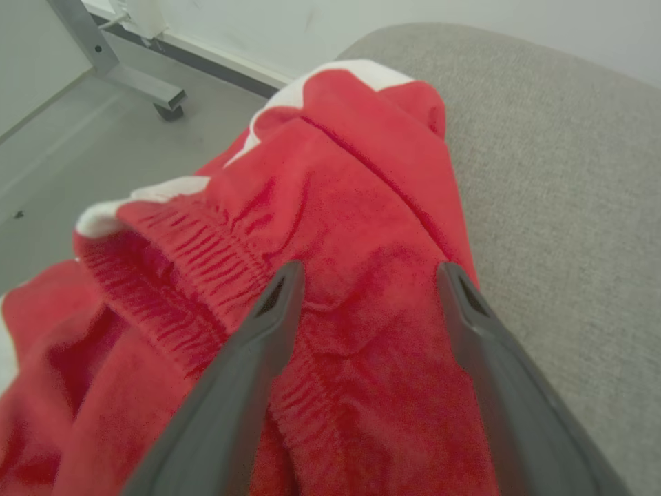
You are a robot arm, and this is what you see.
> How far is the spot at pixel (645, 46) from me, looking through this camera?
About 28.5 cm.
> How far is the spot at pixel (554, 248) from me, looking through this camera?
About 12.3 cm.
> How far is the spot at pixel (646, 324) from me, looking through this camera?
About 10.5 cm.
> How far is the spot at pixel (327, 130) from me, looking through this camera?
About 15.0 cm.
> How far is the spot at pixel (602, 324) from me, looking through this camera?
About 10.6 cm.
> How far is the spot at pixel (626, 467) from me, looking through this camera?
About 8.5 cm.
